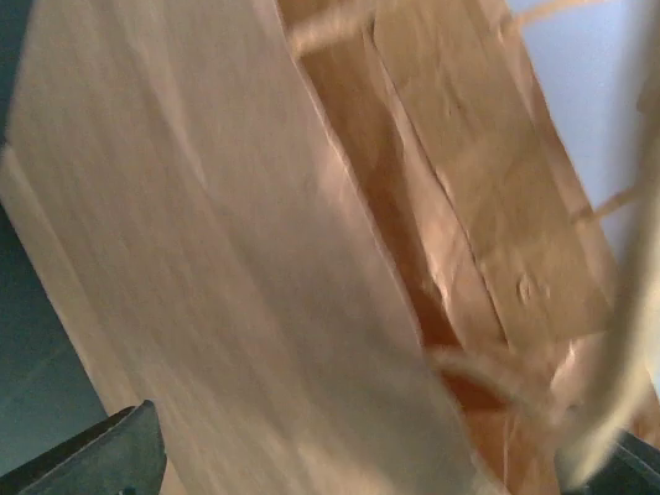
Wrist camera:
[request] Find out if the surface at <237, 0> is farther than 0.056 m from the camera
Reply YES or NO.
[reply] YES
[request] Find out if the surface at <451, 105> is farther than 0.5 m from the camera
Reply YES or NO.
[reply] NO
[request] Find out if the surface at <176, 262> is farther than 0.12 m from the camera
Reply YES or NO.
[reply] YES
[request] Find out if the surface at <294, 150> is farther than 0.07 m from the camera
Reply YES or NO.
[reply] YES
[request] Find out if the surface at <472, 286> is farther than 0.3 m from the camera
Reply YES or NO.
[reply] NO
